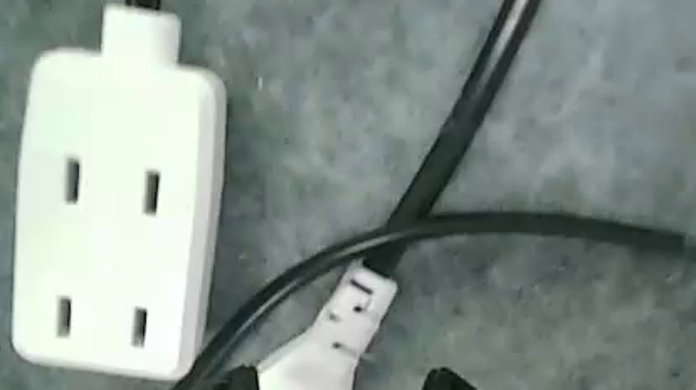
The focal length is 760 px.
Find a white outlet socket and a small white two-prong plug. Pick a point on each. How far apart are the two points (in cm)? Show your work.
White outlet socket: pixel (116, 241), depth ≈ 12.0 cm
Small white two-prong plug: pixel (318, 382), depth ≈ 13.6 cm
Gap across the image ≈ 4.0 cm
Depth gap = 13.6 − 12.0 = 1.6 cm
Straight-line distance = √(gap across the image² + depth gap²) = √(4.0² + 1.6²) = 4.3 cm
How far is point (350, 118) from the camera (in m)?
0.132
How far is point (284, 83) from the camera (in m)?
0.130
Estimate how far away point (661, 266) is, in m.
0.138
